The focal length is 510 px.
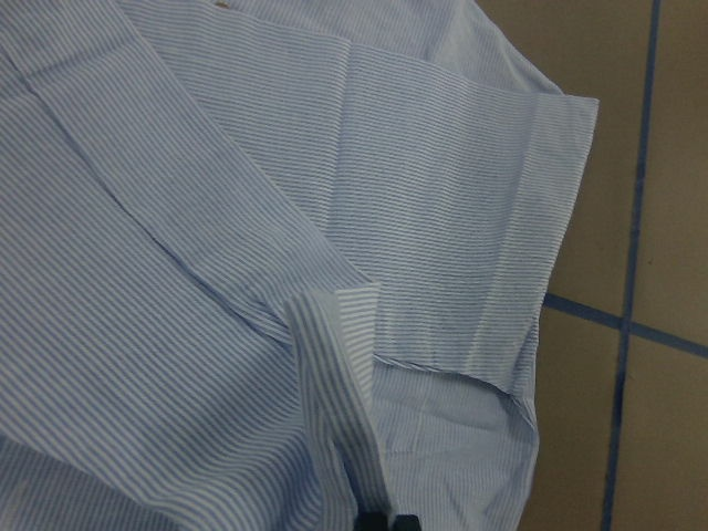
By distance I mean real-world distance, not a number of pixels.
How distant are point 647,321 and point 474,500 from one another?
208 mm

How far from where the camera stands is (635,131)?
0.424 meters

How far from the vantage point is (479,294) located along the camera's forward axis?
32.0cm

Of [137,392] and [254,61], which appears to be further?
[254,61]

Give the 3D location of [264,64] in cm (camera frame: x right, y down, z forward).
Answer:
(-5.0, -11.3, 28.6)

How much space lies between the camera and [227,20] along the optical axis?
27.8 centimetres

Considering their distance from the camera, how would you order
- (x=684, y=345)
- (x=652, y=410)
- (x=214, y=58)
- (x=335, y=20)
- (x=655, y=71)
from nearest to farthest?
(x=214, y=58)
(x=335, y=20)
(x=652, y=410)
(x=684, y=345)
(x=655, y=71)

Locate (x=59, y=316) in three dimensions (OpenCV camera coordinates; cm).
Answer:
(-12.9, 2.1, 22.4)

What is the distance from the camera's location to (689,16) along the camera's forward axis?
48.3cm

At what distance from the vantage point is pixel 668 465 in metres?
0.386

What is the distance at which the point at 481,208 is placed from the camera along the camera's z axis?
33.5 centimetres

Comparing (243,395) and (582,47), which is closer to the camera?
(243,395)

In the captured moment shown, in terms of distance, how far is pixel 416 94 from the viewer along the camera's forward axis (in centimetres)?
32.5

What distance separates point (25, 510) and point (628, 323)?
1.282 ft

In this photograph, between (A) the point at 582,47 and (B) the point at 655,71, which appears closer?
(A) the point at 582,47

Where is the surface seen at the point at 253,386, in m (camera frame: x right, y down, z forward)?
(-0.050, 0.058, 0.254)

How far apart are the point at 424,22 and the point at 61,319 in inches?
10.99

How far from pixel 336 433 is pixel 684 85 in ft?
1.572

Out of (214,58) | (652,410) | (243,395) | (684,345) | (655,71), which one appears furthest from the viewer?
(655,71)

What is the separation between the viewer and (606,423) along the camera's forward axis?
36.5 centimetres

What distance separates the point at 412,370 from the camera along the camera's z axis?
298mm

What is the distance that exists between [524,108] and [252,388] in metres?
0.265

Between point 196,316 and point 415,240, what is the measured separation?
0.135m
